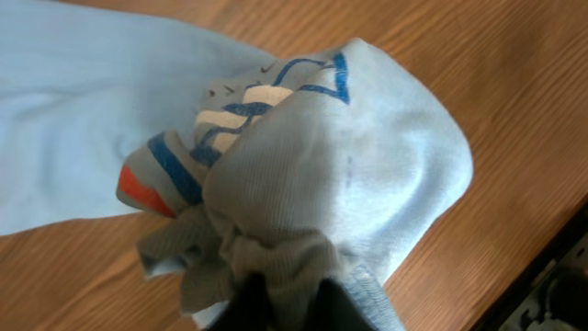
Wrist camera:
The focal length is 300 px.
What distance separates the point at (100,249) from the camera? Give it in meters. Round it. It's 0.27 m away.
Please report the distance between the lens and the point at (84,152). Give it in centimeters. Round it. Maybe 26 cm.
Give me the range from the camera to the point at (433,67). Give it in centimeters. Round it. Roughly 33 cm from the viewpoint.
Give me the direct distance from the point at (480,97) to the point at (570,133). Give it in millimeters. Looks like 157 mm.
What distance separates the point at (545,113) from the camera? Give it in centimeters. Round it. It's 38 cm away.
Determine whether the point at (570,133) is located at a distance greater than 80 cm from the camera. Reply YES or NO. NO
